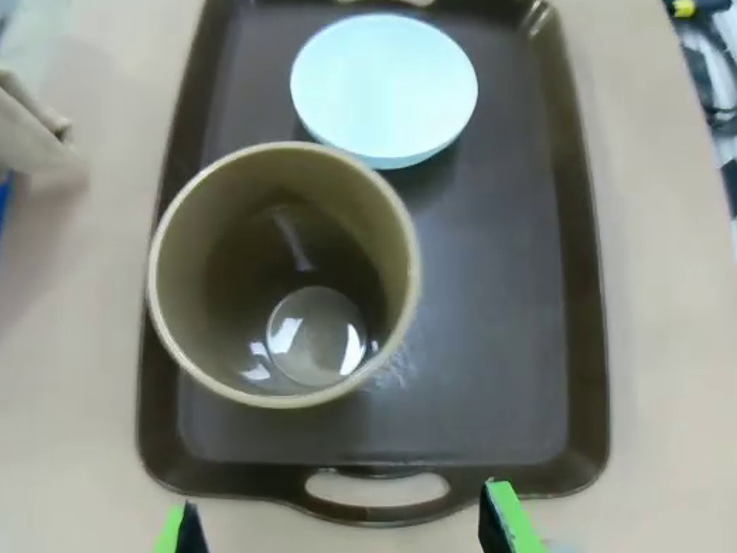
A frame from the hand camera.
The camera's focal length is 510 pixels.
estimated depth of the tan cup:
300 mm
required jaw opening for the tan cup:
87 mm
estimated depth of the dark brown plastic tray:
321 mm
distance the tan cup seen at (283, 276) to the dark brown plastic tray seen at (494, 389):
149 mm
